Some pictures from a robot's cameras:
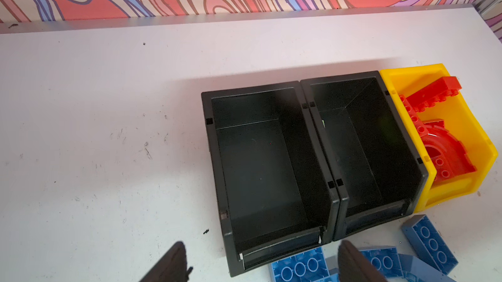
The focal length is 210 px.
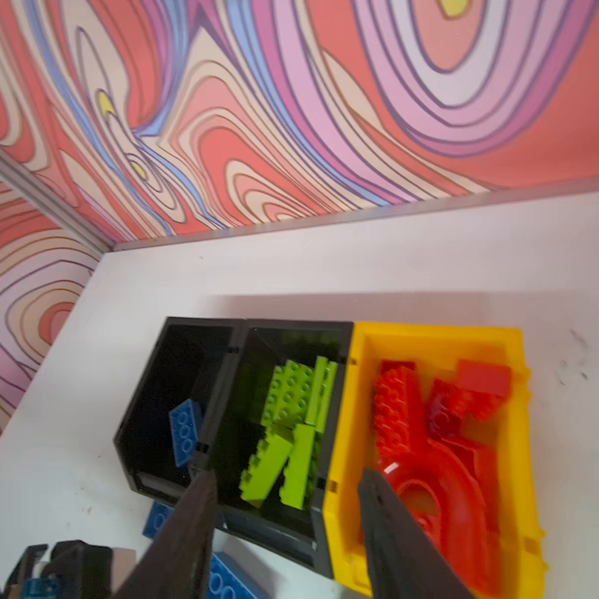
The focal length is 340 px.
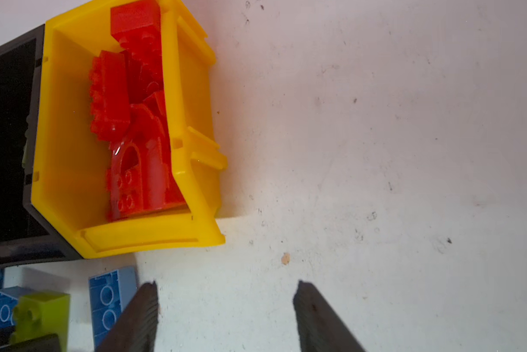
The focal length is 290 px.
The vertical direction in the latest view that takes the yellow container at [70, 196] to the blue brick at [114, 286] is down.
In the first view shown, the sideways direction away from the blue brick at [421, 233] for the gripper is left.
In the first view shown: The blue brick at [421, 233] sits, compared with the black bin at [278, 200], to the right in the photo.
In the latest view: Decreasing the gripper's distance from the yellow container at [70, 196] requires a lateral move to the left.
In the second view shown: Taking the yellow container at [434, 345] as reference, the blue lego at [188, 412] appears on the left side in the photo.
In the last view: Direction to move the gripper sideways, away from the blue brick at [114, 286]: right.
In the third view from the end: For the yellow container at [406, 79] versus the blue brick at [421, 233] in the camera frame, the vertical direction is up.
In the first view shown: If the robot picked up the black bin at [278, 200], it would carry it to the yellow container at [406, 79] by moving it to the right in the frame.
